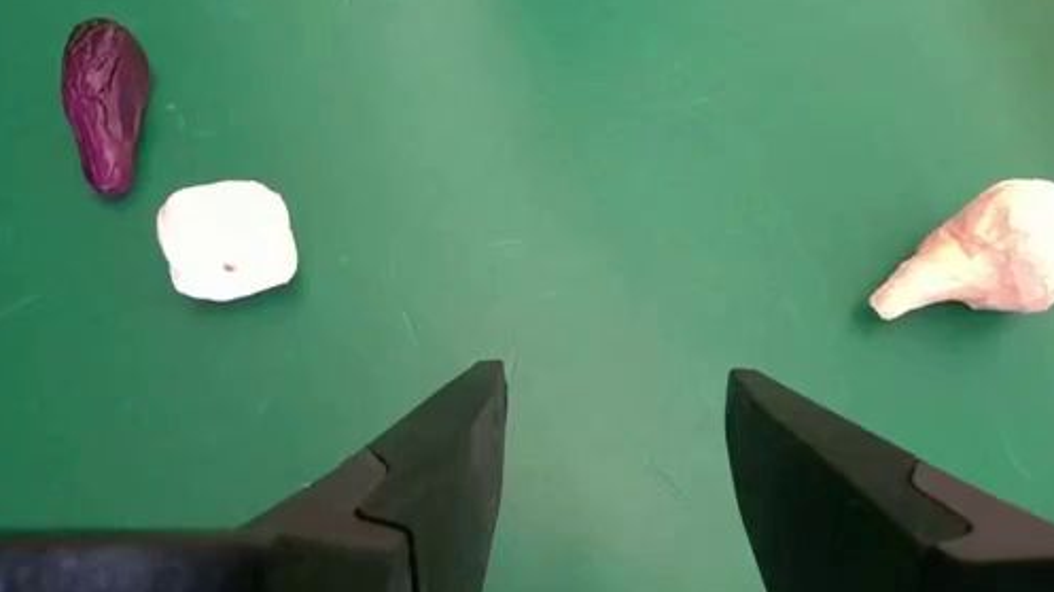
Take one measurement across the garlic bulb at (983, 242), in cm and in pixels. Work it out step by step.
Real size ≈ 3.5 cm
Opposite edges: (981, 193), (986, 307)
Size in the image = √((986 - 981)² + (307 - 193)²) = 114 px
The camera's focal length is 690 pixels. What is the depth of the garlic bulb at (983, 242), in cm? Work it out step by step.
Distance = focal length × real size / size in the image = 690 × 3.5 / 114 = 21.2 cm
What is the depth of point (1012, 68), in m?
0.276
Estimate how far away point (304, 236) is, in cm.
21.1
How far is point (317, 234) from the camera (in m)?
0.212
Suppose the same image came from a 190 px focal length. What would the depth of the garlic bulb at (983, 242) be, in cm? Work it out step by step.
Distance = focal length × real size / size in the image = 190 × 3.5 / 114 = 5.8 cm
